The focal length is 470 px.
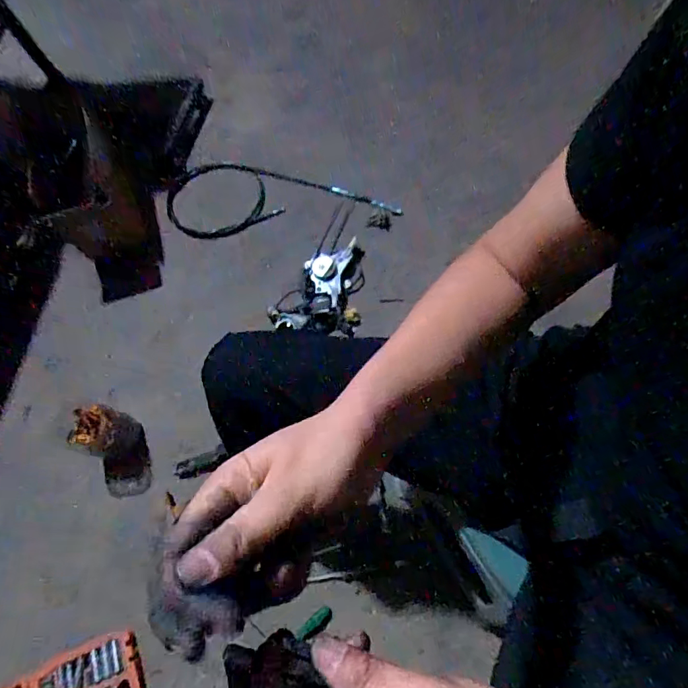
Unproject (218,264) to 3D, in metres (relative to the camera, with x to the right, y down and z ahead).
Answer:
(-0.295, -0.187, 1.105)

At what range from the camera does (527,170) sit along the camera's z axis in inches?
42.13

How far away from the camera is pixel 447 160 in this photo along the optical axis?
1.000 m

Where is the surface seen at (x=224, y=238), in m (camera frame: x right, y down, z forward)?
(-0.280, -0.249, 1.106)

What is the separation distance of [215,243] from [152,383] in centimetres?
35.1

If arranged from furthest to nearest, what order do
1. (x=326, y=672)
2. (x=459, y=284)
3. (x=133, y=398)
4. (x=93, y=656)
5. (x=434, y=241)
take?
(x=434, y=241)
(x=133, y=398)
(x=93, y=656)
(x=459, y=284)
(x=326, y=672)

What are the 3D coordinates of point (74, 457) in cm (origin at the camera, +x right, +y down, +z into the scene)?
(-55.0, 23.2, 96.0)

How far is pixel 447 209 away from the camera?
1.158 m

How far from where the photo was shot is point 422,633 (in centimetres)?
84.9

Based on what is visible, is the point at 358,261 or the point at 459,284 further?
the point at 358,261

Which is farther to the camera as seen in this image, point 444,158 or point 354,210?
point 354,210

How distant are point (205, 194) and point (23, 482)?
685mm

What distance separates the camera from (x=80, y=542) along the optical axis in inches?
37.97

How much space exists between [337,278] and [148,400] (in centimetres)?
51.3

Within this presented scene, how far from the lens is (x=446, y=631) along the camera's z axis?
2.769 ft

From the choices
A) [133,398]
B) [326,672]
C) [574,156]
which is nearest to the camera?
[326,672]

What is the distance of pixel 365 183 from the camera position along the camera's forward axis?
1084 mm

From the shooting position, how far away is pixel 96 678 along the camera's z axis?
847 millimetres

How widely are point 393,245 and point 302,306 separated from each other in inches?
11.30

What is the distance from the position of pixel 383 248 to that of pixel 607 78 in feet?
1.820

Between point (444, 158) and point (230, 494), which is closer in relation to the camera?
point (230, 494)

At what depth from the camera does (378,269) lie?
1.112 meters

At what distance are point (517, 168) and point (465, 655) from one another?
97.5 centimetres
